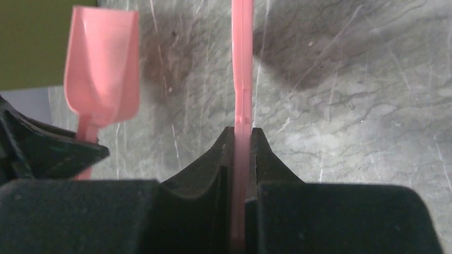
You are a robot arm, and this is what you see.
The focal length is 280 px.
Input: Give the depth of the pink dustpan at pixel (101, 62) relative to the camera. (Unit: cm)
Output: 28.8 centimetres
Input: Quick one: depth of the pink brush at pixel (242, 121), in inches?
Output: 5.4 inches
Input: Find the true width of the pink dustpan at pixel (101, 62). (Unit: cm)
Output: 7.7 centimetres
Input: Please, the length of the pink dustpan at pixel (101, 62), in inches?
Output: 4.9 inches
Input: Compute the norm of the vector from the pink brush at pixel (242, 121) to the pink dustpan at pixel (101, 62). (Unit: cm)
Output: 22.0 centimetres
